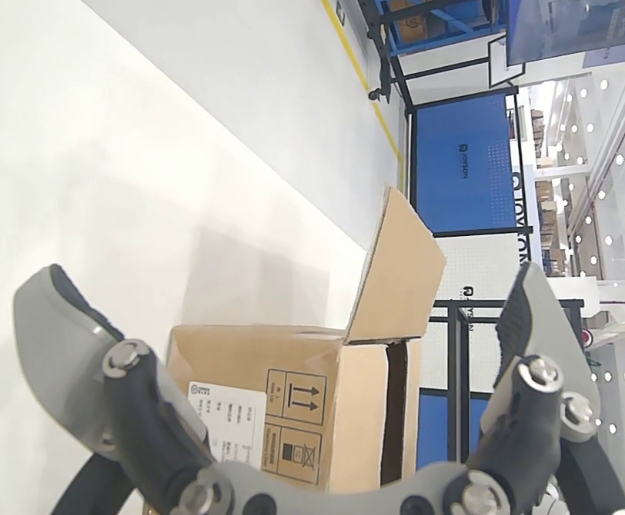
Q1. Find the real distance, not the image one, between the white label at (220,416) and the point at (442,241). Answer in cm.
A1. The distance is about 332.5 centimetres.

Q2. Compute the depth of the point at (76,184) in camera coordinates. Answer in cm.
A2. I'd say 25.8 centimetres.

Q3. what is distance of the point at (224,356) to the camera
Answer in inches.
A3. About 12.1 inches.

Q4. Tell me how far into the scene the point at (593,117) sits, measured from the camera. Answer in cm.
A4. I'd say 416.7 centimetres.

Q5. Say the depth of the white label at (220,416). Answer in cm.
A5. Around 29.9 centimetres.

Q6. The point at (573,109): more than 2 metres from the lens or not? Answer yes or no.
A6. Yes

